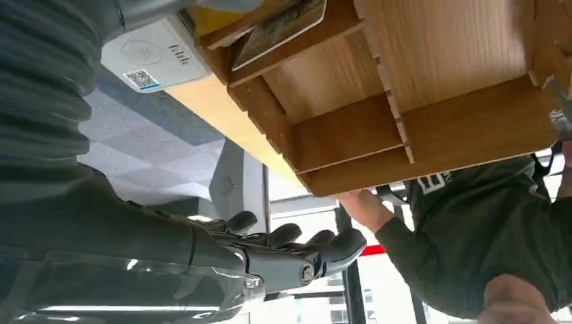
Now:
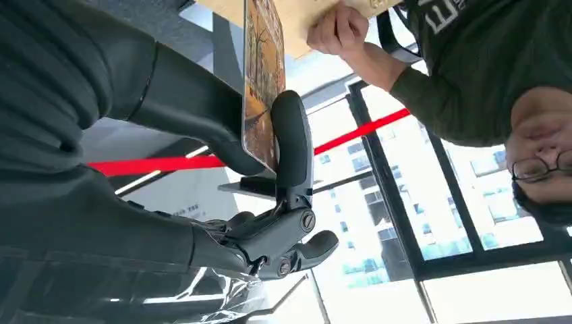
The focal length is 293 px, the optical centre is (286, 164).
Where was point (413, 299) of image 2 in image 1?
out of view
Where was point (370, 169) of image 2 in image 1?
[342, 289]
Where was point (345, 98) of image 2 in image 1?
[333, 210]
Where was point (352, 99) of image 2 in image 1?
[339, 213]
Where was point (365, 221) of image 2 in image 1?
out of view
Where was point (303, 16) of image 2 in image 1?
hidden
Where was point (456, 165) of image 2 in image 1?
[429, 309]
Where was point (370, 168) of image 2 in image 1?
[342, 288]
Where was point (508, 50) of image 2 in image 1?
[485, 231]
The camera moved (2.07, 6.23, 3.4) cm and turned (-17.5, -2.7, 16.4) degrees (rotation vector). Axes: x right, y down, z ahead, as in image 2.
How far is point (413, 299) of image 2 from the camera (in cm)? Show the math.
Match in image 1: out of view, so can't triangulate
Depth by eye ~ 347.6 cm
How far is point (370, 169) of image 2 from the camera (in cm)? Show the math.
Match in image 1: (342, 289)
Lens distortion: small
Without the rotation = (342, 289) rotated by (17.5, 2.7, -16.4) degrees = (371, 174)
Parallax in y = 174 - 169 = 5 px, too small to triangulate
Depth by eye ~ 376.7 cm
